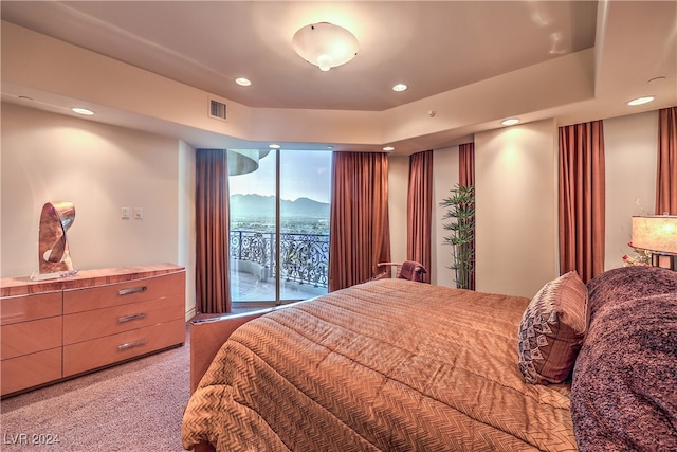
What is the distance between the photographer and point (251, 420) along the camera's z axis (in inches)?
49.0

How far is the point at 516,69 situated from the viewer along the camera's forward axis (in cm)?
253

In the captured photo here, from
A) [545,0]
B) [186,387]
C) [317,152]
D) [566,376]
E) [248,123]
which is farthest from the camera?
[317,152]

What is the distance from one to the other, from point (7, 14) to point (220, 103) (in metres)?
1.52

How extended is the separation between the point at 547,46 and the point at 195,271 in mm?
4486

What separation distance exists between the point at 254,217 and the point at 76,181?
6.62ft

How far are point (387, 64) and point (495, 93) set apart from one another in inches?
44.2

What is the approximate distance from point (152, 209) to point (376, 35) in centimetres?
294

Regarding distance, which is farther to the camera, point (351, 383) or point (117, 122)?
point (117, 122)

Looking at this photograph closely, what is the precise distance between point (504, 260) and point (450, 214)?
0.86 metres

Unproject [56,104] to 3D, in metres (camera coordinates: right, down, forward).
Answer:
(-2.38, -1.03, 2.32)

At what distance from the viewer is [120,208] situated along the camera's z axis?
9.68 ft

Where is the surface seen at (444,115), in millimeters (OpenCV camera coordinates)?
(1149, -1189, 2973)

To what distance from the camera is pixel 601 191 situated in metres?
2.70

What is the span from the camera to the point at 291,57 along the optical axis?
7.61 feet

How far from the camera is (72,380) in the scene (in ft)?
7.18

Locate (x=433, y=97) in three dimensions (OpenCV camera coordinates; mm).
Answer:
(1051, -1421, 3053)

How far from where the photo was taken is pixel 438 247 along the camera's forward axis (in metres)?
3.82

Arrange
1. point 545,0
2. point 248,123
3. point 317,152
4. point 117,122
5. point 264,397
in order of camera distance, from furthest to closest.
point 317,152 → point 248,123 → point 117,122 → point 545,0 → point 264,397

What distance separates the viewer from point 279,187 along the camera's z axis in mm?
4137

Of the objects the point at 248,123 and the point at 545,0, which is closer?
the point at 545,0

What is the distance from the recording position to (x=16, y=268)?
7.77 ft

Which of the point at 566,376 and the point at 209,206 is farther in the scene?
the point at 209,206
